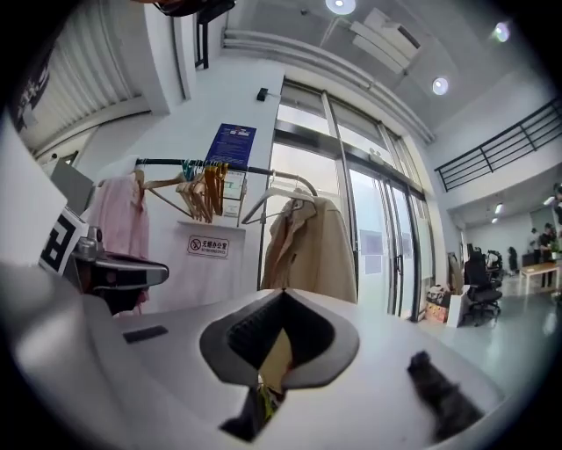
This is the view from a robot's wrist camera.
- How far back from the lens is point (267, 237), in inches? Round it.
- Close to 39 in.
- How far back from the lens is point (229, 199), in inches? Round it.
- Close to 30 in.
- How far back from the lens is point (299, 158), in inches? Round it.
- Close to 59 in.
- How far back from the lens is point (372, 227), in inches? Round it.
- Close to 59 in.
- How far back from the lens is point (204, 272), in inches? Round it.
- Close to 27 in.
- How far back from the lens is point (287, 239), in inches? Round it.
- Close to 17 in.
